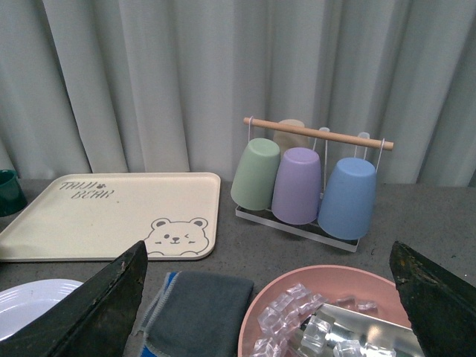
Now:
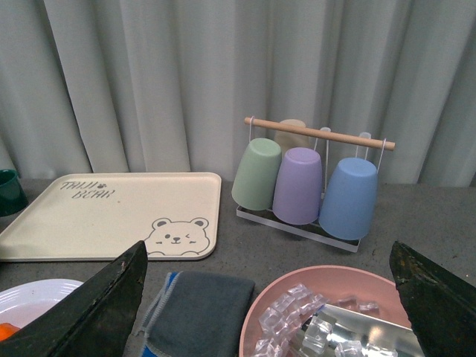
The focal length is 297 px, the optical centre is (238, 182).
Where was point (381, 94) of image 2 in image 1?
[379, 94]
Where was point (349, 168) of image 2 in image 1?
[347, 168]
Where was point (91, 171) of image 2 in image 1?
[91, 171]
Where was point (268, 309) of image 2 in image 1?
[267, 308]
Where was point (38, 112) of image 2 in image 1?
[37, 113]
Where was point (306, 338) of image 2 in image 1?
[305, 337]
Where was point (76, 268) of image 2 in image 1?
[76, 269]
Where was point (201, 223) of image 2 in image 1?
[201, 223]
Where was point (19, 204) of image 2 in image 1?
[18, 205]
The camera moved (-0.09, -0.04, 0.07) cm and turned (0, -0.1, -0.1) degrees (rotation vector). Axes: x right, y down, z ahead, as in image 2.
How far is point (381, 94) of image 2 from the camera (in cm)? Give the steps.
Same point in image 1: (379, 94)
Lens distortion: small
Without the rotation = (379, 94) rotated by (0, 0.1, 0.1) degrees = (380, 94)
Shift in x = 380 − 381 = -1 px, too small to triangulate
Depth by eye ≈ 59.5 cm
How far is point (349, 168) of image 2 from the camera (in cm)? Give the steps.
Same point in image 1: (347, 168)
Lens distortion: small
Without the rotation = (347, 168) rotated by (0, 0.1, 0.1) degrees = (348, 168)
Shift in x = 348 − 349 = -1 px, too small to triangulate
Depth by eye ≈ 40.9 cm
